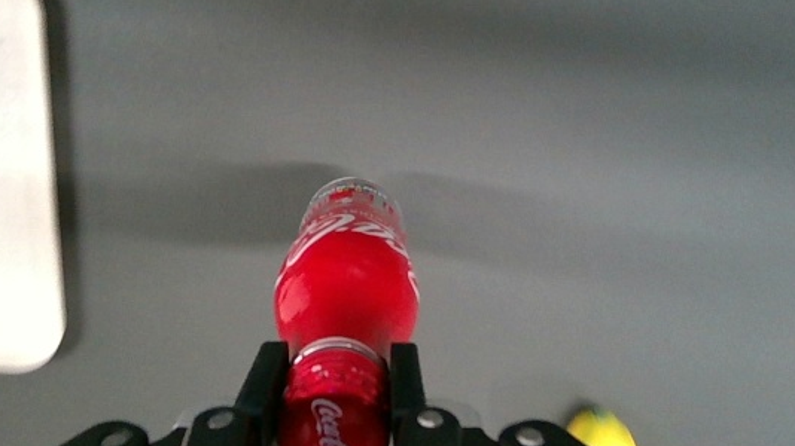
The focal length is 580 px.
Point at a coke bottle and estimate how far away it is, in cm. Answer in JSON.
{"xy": [346, 289], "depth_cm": 17.4}
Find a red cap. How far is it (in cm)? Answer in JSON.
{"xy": [335, 415], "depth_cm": 12.9}
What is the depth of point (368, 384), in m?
0.13
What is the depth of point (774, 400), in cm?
42.6
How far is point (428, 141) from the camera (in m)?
0.36
